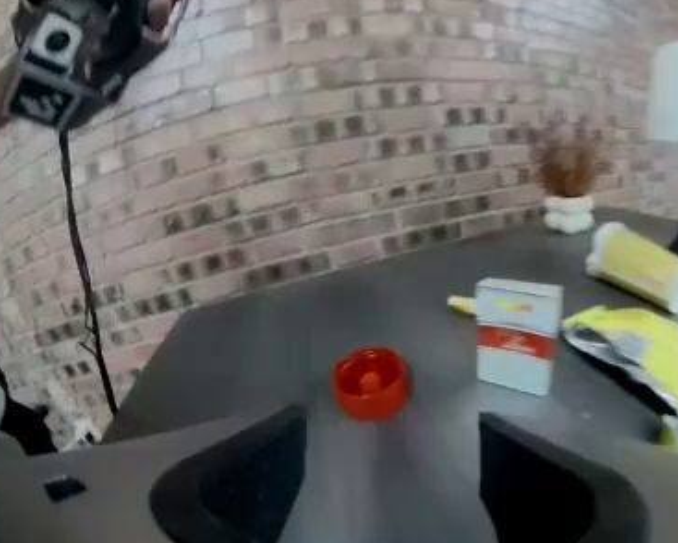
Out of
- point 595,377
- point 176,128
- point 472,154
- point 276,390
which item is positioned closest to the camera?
point 595,377

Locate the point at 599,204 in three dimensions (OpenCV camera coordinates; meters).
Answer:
(0.940, -0.261, 0.734)

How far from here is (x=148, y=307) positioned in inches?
26.15

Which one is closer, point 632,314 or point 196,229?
point 632,314

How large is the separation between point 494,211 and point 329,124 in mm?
499

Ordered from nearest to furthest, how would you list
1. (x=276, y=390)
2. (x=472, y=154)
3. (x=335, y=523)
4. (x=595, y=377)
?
(x=335, y=523), (x=595, y=377), (x=276, y=390), (x=472, y=154)

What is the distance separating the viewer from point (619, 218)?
1.624 feet

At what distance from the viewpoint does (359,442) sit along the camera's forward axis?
0.605 feet

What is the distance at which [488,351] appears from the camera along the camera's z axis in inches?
7.68

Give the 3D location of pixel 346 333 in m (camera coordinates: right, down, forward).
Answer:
(0.008, 0.075, 0.334)

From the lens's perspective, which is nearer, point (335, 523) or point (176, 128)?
point (335, 523)

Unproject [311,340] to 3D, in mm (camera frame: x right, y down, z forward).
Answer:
(-35, 84, 337)

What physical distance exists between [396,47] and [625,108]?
0.957 m

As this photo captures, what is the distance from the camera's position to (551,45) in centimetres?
56.0

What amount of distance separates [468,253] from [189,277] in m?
0.637

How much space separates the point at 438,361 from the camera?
245 mm

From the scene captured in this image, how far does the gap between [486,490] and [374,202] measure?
2.084ft

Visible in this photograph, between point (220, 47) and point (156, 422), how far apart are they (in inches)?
27.65

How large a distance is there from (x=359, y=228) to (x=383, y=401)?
1.689ft

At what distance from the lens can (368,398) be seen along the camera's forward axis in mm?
197

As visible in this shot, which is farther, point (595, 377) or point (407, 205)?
point (407, 205)

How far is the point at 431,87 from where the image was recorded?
586mm

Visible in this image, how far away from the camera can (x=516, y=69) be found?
58.2 centimetres
